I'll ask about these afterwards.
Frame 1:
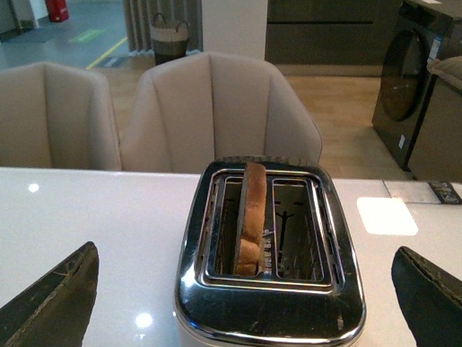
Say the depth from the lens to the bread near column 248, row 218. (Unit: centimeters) 30.8 cm
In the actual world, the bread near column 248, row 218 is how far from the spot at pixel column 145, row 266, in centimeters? 29.6 cm
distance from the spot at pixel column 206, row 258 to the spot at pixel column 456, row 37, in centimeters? 197.3 cm
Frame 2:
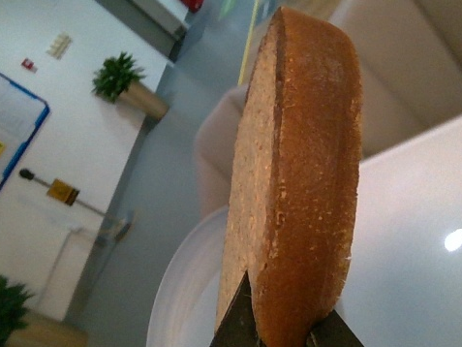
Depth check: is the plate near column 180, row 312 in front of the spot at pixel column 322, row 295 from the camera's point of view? no
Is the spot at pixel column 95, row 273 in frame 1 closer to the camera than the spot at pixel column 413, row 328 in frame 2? yes
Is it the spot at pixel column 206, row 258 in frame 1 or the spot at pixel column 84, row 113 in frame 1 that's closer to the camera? the spot at pixel column 206, row 258 in frame 1
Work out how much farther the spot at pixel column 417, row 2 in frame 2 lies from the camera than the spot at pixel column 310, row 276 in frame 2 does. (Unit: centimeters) 64.3 cm
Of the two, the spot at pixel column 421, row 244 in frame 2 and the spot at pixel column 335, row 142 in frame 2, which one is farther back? the spot at pixel column 421, row 244 in frame 2
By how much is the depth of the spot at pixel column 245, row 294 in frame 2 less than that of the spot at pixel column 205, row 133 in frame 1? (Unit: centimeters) 85.1 cm
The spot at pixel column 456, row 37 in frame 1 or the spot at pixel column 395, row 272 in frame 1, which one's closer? the spot at pixel column 395, row 272 in frame 1
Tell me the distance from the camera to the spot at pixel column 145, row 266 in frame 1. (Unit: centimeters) 54.4 cm
